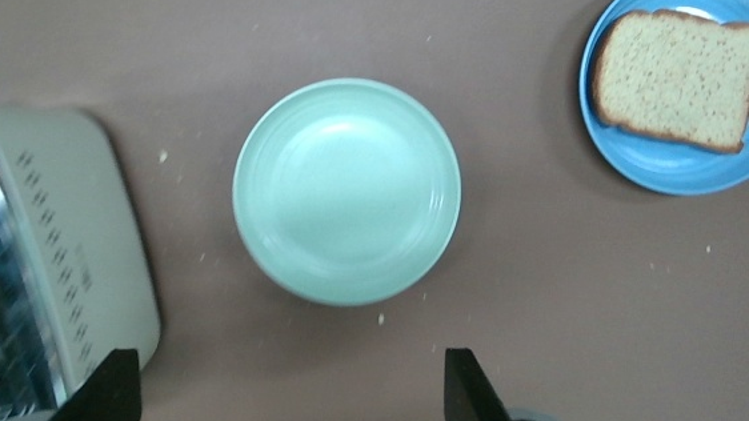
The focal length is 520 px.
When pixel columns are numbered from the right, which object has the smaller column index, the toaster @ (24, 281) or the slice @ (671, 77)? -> the slice
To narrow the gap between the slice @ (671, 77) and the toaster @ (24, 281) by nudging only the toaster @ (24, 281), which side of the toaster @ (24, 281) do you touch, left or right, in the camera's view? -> left
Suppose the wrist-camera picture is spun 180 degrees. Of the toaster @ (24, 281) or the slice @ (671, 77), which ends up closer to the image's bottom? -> the slice
